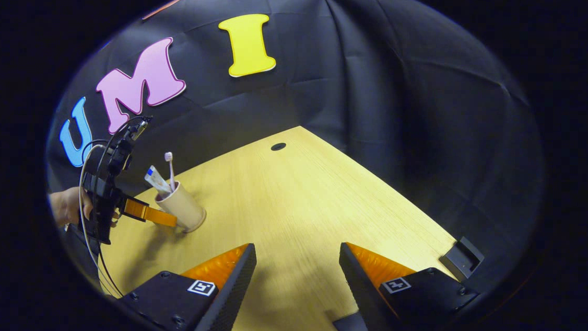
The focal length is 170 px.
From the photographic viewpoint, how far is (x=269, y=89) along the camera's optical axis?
22.35 inches

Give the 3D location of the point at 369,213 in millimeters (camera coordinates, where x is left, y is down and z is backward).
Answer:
(-127, 89, -248)

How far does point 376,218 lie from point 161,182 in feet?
1.36

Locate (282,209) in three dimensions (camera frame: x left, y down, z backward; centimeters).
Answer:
(2.3, 9.9, -31.8)

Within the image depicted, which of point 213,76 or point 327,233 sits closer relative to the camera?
point 327,233

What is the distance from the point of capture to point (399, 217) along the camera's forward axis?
8.64 inches

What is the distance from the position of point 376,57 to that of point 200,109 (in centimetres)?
63.9

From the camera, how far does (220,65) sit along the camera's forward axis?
43.9 centimetres

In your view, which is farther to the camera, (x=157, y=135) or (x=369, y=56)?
(x=157, y=135)

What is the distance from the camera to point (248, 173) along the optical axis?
18.93 inches

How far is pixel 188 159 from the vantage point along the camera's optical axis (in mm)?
599

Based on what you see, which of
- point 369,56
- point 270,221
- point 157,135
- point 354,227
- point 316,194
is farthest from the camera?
point 157,135

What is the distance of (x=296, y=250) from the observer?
0.23 metres

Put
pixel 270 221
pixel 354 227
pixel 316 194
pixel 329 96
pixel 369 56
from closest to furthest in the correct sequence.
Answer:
pixel 354 227, pixel 270 221, pixel 316 194, pixel 369 56, pixel 329 96

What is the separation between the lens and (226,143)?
63.2cm

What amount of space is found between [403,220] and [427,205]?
35.9 centimetres

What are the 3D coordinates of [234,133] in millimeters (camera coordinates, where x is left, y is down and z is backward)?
(233, -147, -623)

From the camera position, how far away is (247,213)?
0.33 metres

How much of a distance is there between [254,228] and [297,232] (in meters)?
0.09

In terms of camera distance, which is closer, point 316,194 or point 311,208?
point 311,208

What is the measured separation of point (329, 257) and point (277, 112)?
1.962 ft

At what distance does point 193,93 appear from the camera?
459 millimetres

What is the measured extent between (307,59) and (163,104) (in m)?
0.56
